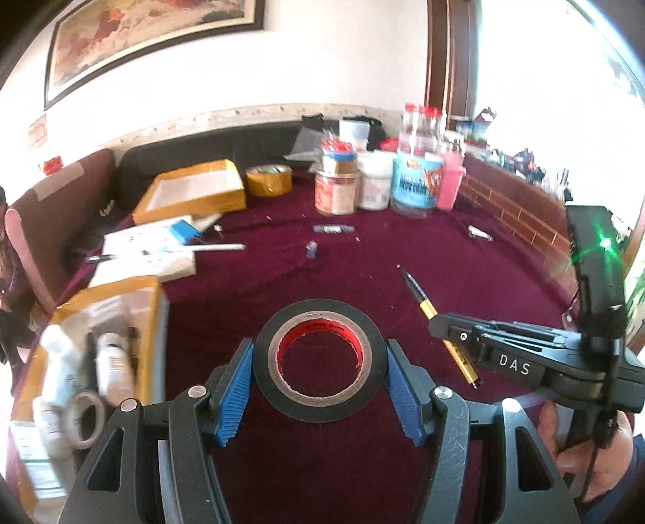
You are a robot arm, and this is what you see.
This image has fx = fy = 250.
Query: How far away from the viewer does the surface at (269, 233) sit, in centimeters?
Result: 39.2 centimeters
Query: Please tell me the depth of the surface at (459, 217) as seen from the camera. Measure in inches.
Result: 18.3 inches
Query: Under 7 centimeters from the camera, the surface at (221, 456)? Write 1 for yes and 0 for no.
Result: 0
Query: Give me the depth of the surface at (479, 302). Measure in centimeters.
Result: 27.9 centimeters
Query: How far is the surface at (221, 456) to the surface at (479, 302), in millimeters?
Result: 334 millimeters
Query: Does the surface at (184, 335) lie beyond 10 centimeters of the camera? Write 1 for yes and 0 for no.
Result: 1
